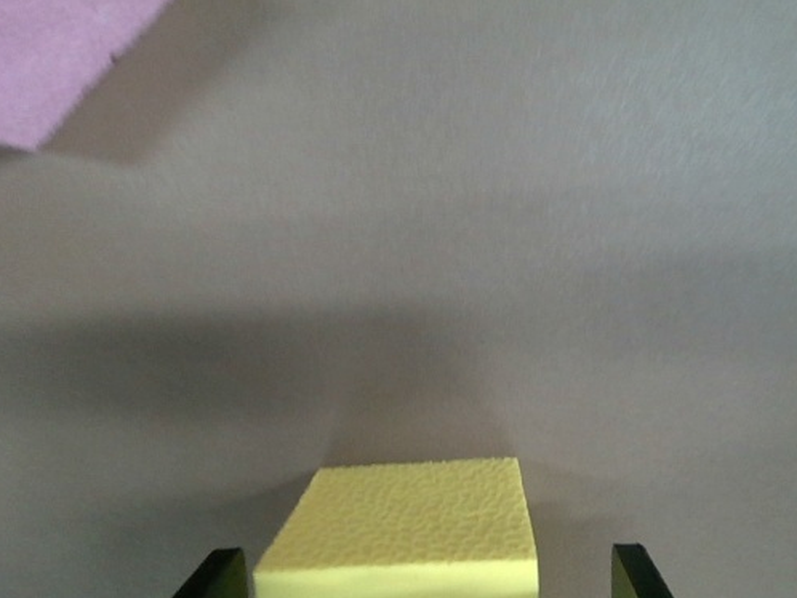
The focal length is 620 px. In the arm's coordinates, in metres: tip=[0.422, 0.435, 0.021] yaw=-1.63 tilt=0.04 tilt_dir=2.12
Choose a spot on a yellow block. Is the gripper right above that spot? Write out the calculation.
Yellow block: at (397, 578)
Going straight down, the gripper lands at: (430, 557)
Error right in the picture ≈ -0.003 m
Error up in the picture ≈ 0.015 m (as if seen from straight overhead; perspective puts the point's pixel below the landing spot)
Picture right, in the arm's axes = (cos(yaw), sin(yaw)) = (cos(-1.63), sin(-1.63)) = (-0.059, -0.998)
Picture up, in the arm's axes = (-sin(yaw), cos(yaw)) = (0.998, -0.059)
Move = error right * picture right + error up * picture up = -0.003 * (-0.059, -0.998) + 0.015 * (0.998, -0.059) = (0.015, 0.002) m
Target = tip + move = (0.422, 0.435) + (0.015, 0.002) = (0.437, 0.437) m
Length of the move = sqrt(0.015^2 + 0.002^2) = 0.015 m
Lined up (within 0.02 m)? 0.015 < 0.02, so yes
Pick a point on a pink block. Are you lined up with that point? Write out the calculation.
Pink block: at (45, 13)
Going straight down, the gripper lands at: (430, 557)
Error right in the picture ≈ -0.082 m
Error up in the picture ≈ 0.134 m
Picture right, in the arm's axes = (cos(yaw), sin(yaw)) = (cos(-1.63), sin(-1.63)) = (-0.059, -0.998)
Picture up, in the arm's axes = (-sin(yaw), cos(yaw)) = (0.998, -0.059)
Move = error right * picture right + error up * picture up = -0.082 * (-0.059, -0.998) + 0.134 * (0.998, -0.059) = (0.139, 0.074) m
Target = tip + move = (0.422, 0.435) + (0.139, 0.074) = (0.561, 0.509) m
Length of the move = sqrt(0.139^2 + 0.074^2) = 0.157 m
Lined up (within 0.02 m)? 0.157 >= 0.02, so no
